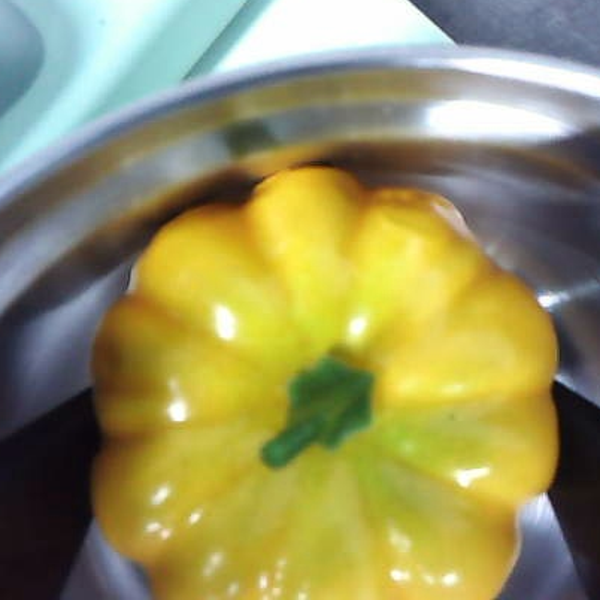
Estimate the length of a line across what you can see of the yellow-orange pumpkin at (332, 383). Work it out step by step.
Actual size ≈ 6.3 cm
Endpoints: (96, 383), (549, 383)
Size in pixels = 549 − 96 = 453 px
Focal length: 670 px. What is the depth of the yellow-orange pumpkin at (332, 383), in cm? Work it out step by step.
Depth = focal length × actual size / size in pixels = 670 × 6.3 / 453 = 9.3 cm
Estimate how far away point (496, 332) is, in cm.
9.3
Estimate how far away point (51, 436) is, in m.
0.100
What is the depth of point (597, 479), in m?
0.097
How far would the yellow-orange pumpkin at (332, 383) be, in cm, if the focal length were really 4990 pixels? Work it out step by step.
Depth = focal length × actual size / size in pixels = 4990 × 6.3 / 453 = 69.4 cm
